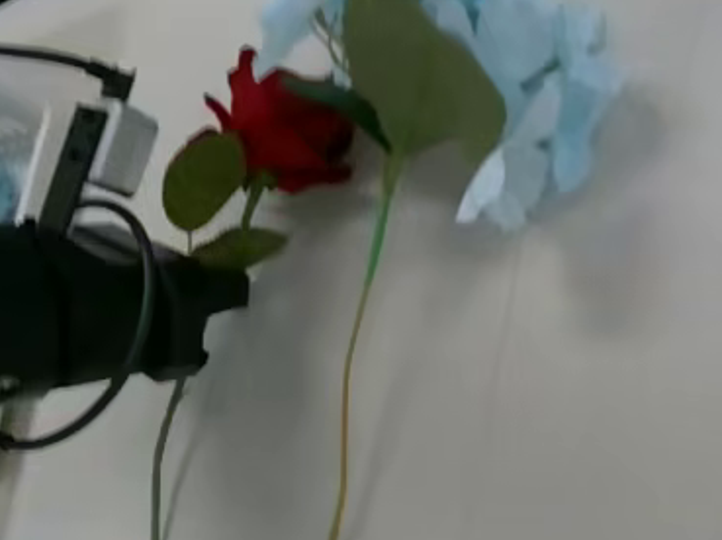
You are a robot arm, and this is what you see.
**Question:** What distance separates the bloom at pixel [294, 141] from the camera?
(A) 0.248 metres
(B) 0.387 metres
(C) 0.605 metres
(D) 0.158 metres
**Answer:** B

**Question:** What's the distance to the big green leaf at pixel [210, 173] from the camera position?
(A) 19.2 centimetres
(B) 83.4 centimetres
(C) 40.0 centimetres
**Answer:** C

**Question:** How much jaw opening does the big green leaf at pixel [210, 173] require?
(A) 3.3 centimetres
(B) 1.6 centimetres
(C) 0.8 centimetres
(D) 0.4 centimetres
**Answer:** A

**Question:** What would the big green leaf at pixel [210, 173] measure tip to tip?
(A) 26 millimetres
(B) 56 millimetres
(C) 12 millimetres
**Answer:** B

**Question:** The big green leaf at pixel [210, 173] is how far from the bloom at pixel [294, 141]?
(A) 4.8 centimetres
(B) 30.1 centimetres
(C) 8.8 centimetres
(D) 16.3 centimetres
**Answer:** A

